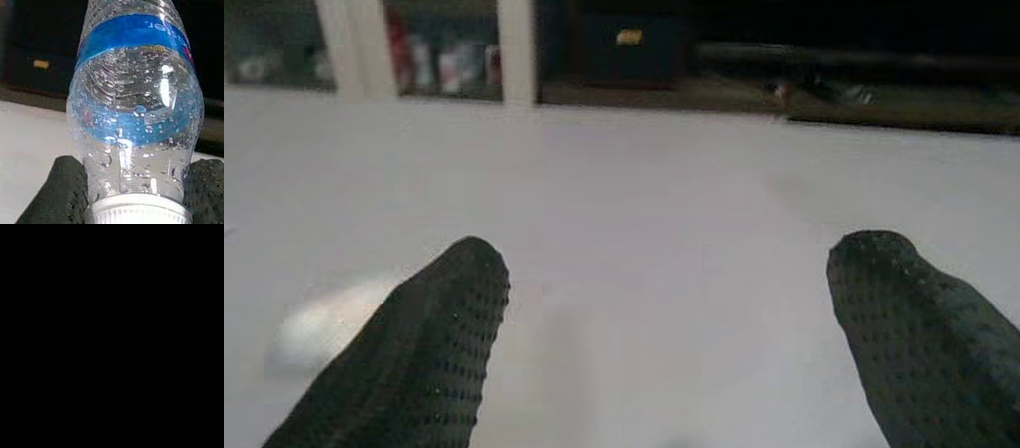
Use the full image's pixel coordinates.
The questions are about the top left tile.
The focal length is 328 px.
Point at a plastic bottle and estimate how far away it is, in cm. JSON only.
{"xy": [135, 117], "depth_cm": 10.3}
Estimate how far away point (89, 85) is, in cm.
11.2
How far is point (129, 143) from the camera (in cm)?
9.9
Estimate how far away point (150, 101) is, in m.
0.105
